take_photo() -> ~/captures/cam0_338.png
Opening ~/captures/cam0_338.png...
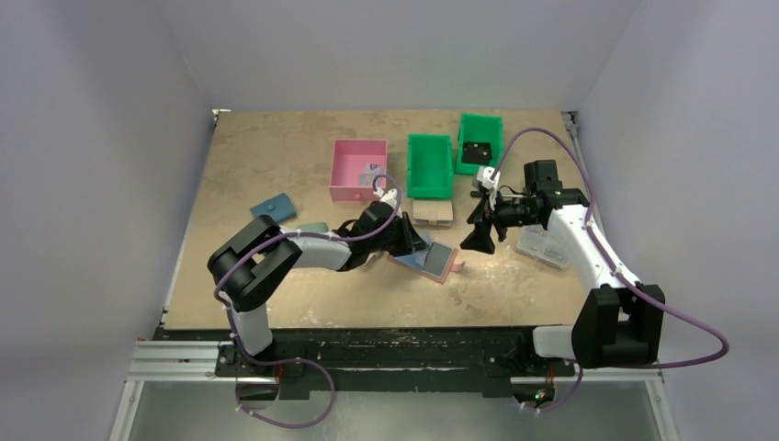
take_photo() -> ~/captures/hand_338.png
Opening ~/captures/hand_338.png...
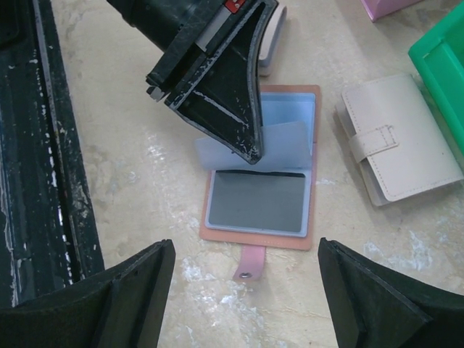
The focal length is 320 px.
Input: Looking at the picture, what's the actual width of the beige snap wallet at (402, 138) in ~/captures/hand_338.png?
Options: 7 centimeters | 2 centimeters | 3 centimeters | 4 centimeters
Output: 7 centimeters
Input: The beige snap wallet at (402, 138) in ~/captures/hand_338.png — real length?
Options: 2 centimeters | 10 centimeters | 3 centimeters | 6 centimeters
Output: 10 centimeters
